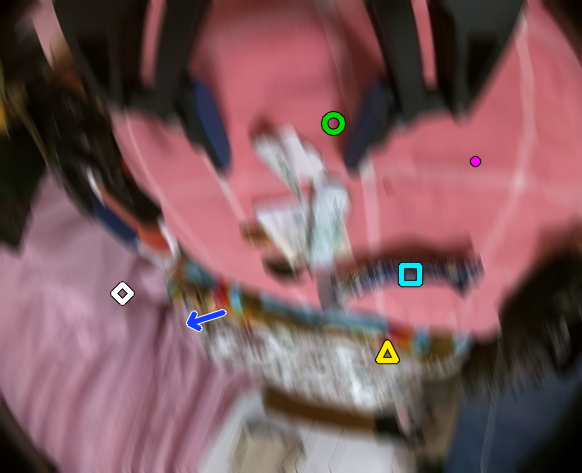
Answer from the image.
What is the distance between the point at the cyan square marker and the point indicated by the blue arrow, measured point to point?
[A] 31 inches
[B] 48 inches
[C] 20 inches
B
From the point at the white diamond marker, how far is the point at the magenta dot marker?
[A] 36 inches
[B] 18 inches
A
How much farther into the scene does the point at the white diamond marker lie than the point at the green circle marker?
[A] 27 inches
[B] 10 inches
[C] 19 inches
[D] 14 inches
C
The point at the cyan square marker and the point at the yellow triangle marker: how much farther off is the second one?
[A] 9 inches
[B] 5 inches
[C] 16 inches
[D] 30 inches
C
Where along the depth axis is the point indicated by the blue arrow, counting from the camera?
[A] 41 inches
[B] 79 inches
A
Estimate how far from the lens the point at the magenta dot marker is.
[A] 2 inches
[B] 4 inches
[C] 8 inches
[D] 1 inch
B
